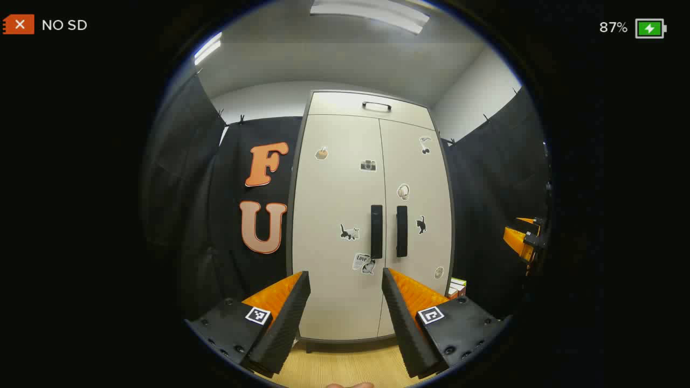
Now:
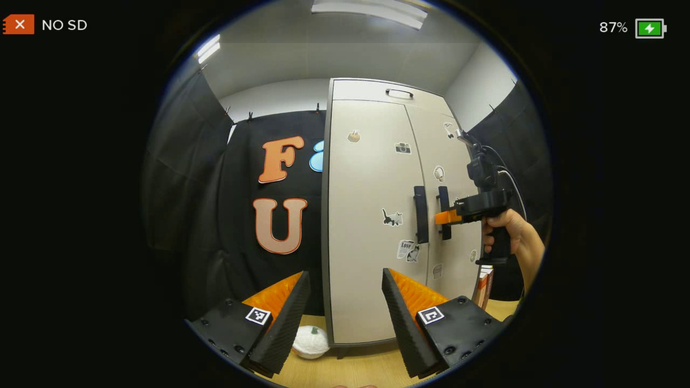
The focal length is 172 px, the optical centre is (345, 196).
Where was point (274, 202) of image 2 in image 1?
[258, 205]
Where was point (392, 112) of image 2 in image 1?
[364, 128]
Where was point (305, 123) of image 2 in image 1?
[291, 129]
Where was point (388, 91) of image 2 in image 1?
[365, 104]
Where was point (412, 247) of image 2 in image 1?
[367, 260]
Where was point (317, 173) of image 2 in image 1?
hidden
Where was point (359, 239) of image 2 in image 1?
[318, 249]
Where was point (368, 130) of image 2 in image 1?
[337, 146]
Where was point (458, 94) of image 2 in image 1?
[454, 101]
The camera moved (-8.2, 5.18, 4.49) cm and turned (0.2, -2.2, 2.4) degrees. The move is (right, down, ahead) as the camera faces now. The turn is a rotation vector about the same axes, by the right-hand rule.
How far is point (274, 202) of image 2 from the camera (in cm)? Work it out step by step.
Same point in image 1: (258, 205)
Lens distortion: too large to triangulate
Estimated depth ~ 95.2 cm
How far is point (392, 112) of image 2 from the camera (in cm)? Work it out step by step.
Same point in image 1: (364, 128)
Lens distortion: too large to triangulate
Estimated depth ~ 50.5 cm
